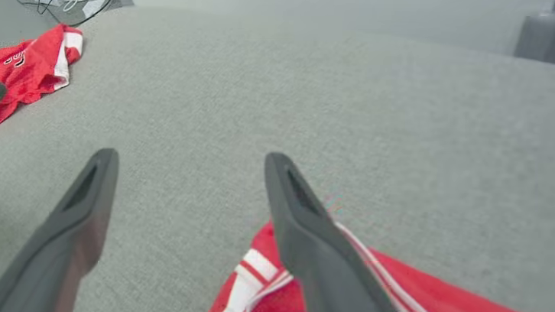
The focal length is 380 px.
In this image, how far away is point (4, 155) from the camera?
369mm

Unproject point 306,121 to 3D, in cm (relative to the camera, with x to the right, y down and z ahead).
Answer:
(2.3, -3.0, 33.3)

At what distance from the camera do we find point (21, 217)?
0.311 metres

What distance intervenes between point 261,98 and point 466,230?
19.4cm

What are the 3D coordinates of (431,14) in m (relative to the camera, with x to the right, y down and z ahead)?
(0.241, -0.227, 0.648)

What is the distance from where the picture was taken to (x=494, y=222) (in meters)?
0.258

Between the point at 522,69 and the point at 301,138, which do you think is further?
the point at 522,69

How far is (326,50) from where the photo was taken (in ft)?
1.344

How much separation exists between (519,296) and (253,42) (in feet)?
1.098

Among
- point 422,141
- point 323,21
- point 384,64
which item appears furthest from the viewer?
point 323,21

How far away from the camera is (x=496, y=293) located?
0.231 meters

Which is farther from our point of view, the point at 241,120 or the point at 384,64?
the point at 384,64

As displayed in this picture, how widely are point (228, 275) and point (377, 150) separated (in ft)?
0.476

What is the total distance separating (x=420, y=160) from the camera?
29.4 centimetres

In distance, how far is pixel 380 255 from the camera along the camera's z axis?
240 millimetres

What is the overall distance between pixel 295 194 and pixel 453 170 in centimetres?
22.1

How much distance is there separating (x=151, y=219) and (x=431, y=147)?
0.710 ft

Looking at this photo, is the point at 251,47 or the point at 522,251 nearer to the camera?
the point at 522,251

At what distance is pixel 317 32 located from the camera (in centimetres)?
44.3

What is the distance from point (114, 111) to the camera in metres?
0.382

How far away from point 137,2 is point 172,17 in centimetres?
63.2

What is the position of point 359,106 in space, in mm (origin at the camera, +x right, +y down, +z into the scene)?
(68, -43, 340)

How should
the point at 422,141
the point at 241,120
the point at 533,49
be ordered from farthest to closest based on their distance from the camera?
the point at 533,49
the point at 241,120
the point at 422,141
